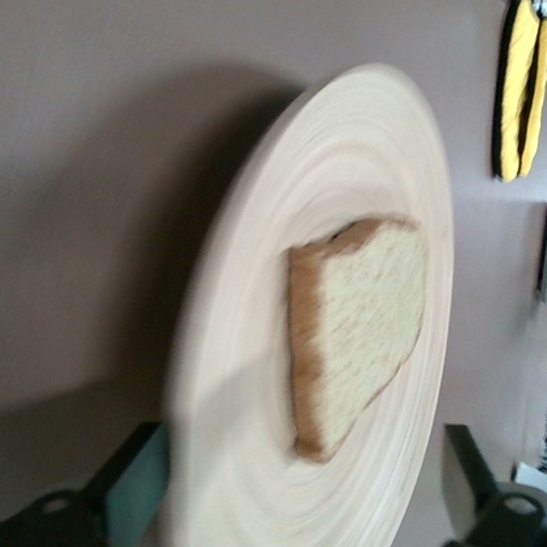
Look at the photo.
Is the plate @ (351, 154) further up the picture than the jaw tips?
Yes.
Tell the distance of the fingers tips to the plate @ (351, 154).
About 162 mm.
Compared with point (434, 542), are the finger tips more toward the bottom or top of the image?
Top.
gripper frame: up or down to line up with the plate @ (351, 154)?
Up.
